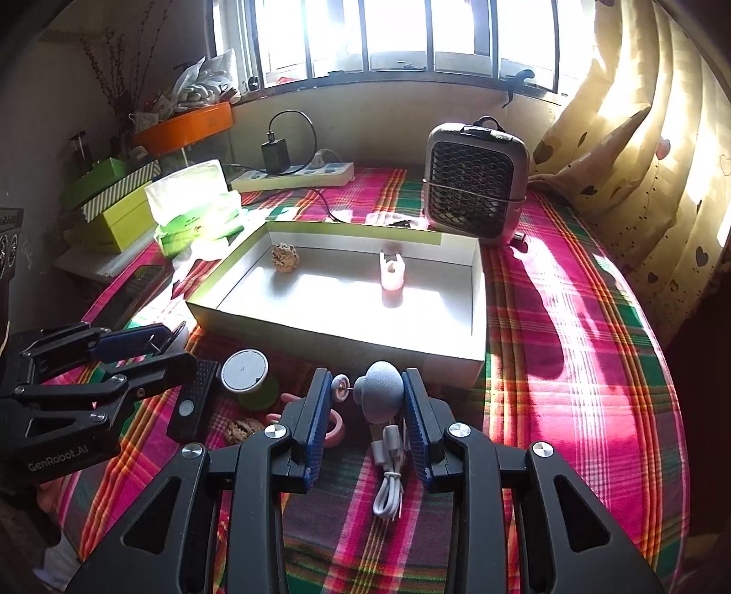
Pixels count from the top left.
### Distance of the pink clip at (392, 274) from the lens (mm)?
248 mm

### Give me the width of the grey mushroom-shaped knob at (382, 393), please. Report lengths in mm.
21 mm

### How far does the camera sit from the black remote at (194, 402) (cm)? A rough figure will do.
16 cm

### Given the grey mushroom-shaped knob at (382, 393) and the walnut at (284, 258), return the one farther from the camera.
the walnut

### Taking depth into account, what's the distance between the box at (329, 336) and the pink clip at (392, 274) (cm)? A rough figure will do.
10 cm

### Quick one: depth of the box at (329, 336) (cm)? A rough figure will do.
18 cm

